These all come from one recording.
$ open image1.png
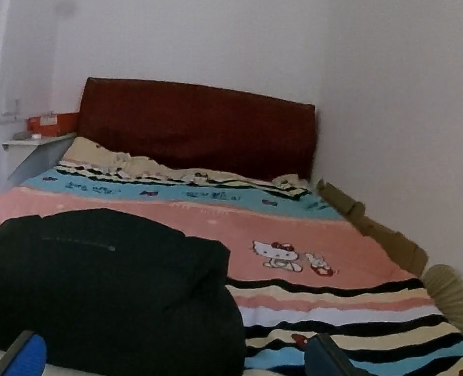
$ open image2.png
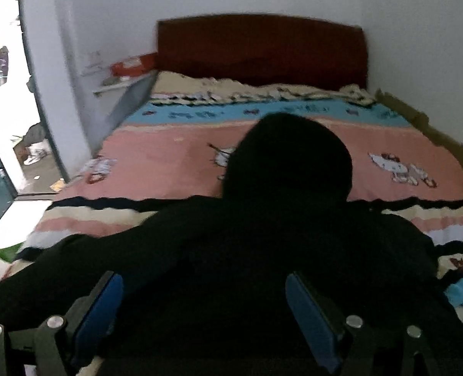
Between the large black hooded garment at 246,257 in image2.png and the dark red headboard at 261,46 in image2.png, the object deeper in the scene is the dark red headboard.
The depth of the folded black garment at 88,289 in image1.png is 35 centimetres.
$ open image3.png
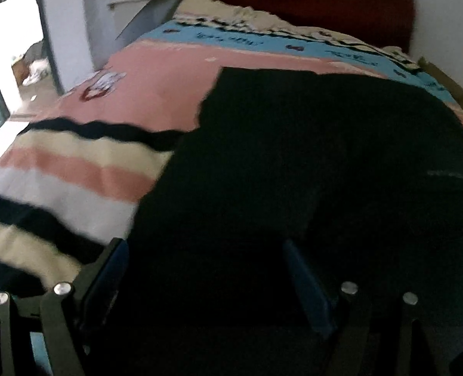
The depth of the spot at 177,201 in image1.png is 125 centimetres.
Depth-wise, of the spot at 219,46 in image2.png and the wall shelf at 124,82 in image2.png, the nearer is the wall shelf at 124,82 in image2.png.
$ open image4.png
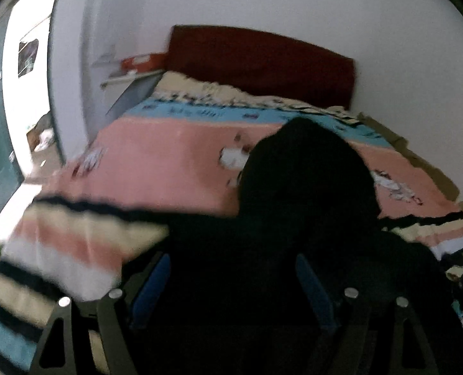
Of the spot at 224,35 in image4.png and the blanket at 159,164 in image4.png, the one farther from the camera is the spot at 224,35 in image4.png.
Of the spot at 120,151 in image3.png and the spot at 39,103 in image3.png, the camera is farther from the spot at 39,103 in image3.png.
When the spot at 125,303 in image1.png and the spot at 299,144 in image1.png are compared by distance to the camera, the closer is the spot at 125,303 in image1.png.
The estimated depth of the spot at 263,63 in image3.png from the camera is 58 centimetres.
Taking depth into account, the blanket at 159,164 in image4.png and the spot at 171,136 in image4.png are 19 centimetres apart.
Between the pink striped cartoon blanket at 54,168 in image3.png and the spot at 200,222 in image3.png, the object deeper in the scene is the pink striped cartoon blanket at 54,168 in image3.png.
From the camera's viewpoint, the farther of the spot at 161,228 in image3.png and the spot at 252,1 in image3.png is the spot at 252,1 in image3.png.
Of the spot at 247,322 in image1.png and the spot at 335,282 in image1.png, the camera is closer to the spot at 247,322 in image1.png.
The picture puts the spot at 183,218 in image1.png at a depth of 108 centimetres.
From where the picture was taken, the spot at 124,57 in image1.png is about 179 centimetres away.
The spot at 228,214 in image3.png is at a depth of 14 centimetres.
